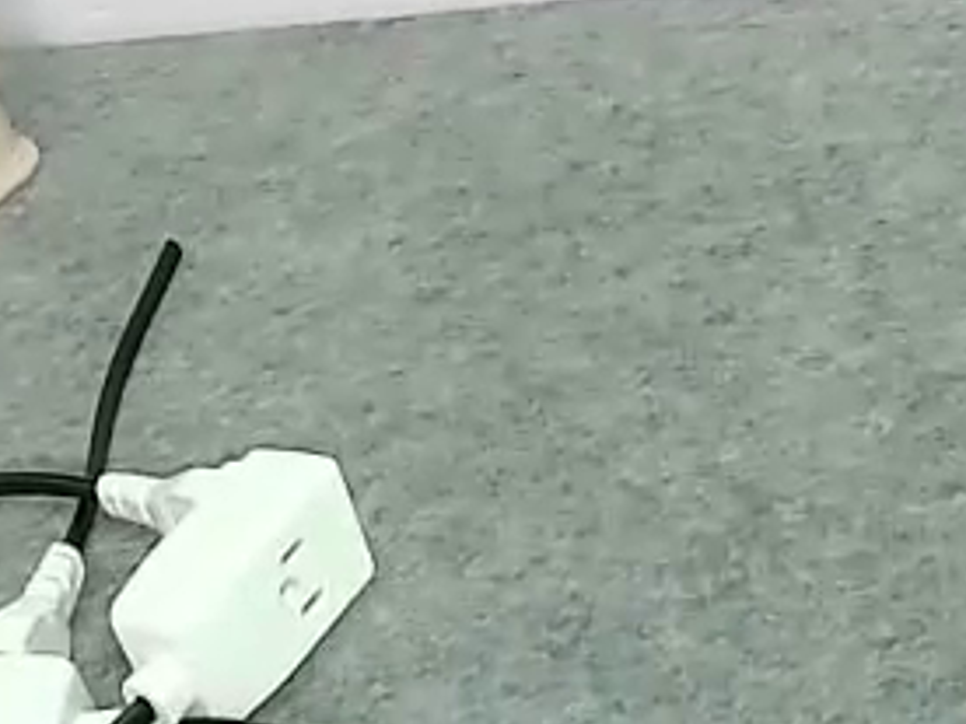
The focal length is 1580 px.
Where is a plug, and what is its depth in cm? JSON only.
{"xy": [239, 592], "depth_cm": 26.8}
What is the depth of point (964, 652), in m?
0.25
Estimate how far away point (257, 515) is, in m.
0.28
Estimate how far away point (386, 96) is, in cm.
44.4
